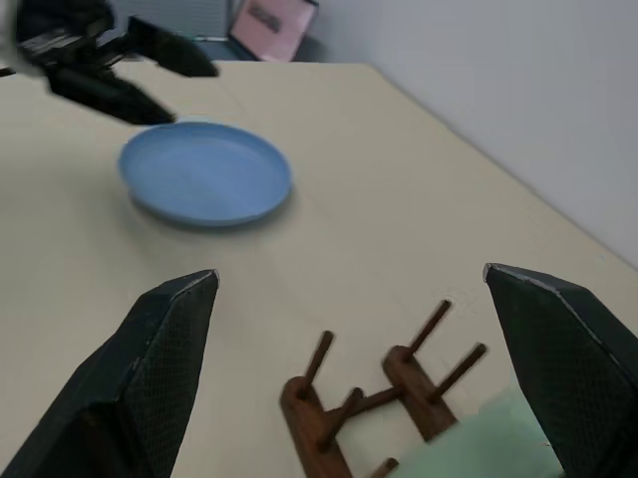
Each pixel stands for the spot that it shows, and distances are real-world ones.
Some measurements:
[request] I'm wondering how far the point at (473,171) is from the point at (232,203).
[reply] 389 mm
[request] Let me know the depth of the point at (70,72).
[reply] 250 mm
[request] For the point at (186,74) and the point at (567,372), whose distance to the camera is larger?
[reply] the point at (186,74)
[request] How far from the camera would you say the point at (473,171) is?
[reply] 613 mm
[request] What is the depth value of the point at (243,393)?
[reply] 286 mm
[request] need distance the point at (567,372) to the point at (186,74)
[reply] 317 mm
